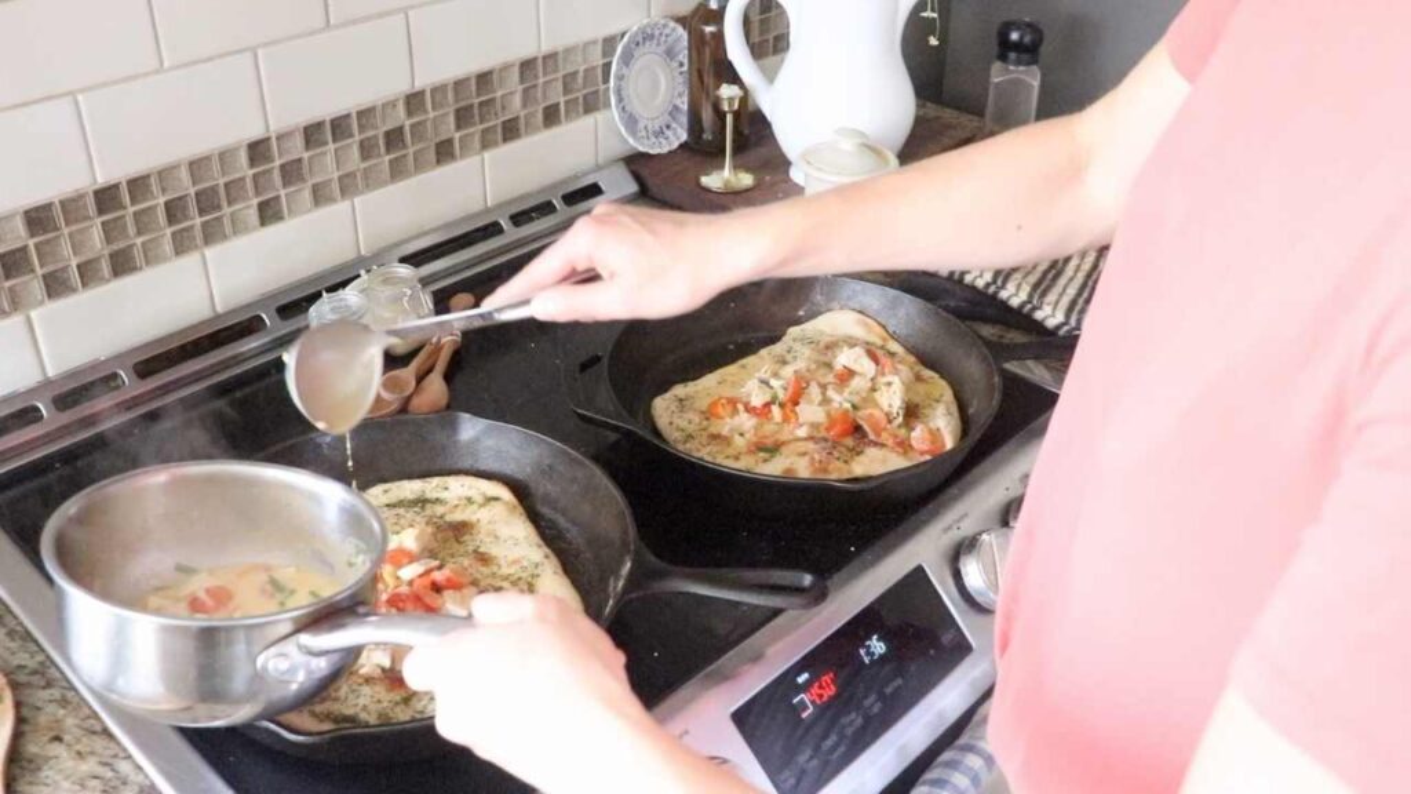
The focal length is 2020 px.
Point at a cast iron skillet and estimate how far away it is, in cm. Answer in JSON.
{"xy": [555, 518], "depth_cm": 138.6}
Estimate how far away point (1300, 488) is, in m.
0.961
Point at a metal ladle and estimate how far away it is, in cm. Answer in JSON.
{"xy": [357, 359], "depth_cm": 127.6}
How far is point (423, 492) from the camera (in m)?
1.385
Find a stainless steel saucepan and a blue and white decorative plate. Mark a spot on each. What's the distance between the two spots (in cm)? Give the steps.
Stainless steel saucepan: pixel (218, 534), depth ≈ 121.8 cm
Blue and white decorative plate: pixel (651, 87), depth ≈ 174.1 cm
Difference across the image ≈ 42.8 cm
Depth difference = 174.1 − 121.8 = 52.3 cm
Straight-line distance = √(difference across the image² + depth difference²) = √(42.8² + 52.3²) = 67.6 cm
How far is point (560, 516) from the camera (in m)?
1.388
